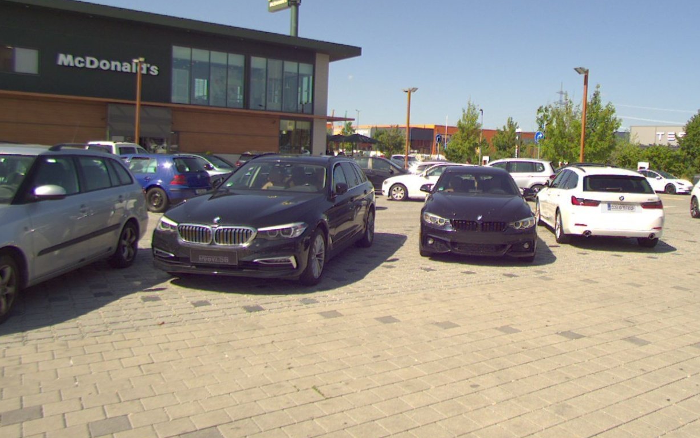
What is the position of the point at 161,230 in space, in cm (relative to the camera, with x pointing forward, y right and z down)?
(669, -211, 11)

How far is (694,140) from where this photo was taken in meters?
38.8

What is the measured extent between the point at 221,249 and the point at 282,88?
37020 mm

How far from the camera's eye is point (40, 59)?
34467 millimetres

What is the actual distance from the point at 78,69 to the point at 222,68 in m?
10.1

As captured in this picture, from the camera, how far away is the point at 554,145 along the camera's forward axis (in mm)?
28841

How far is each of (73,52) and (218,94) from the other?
10.0 m

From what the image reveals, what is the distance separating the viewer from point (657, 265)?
827 centimetres

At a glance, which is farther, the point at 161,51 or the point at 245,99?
the point at 245,99

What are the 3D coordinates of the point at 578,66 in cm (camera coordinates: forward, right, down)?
(2621, 1108, -707)

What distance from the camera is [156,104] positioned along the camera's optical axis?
1428 inches

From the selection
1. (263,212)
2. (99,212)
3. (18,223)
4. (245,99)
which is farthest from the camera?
(245,99)

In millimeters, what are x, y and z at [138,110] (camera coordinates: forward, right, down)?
(30724, -10992, -5533)

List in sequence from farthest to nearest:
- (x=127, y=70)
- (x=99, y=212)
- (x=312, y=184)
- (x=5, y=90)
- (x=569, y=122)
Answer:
(x=127, y=70)
(x=5, y=90)
(x=569, y=122)
(x=312, y=184)
(x=99, y=212)

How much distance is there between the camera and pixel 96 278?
271 inches

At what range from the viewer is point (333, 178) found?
340 inches

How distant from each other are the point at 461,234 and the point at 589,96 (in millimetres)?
21955

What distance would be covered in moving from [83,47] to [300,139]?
20717mm

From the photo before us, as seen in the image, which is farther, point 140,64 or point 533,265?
point 140,64

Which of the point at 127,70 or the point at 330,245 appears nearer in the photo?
the point at 330,245

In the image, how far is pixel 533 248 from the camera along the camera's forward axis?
31.0ft

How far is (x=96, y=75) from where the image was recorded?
35917 mm

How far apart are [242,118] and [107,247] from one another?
34646 mm
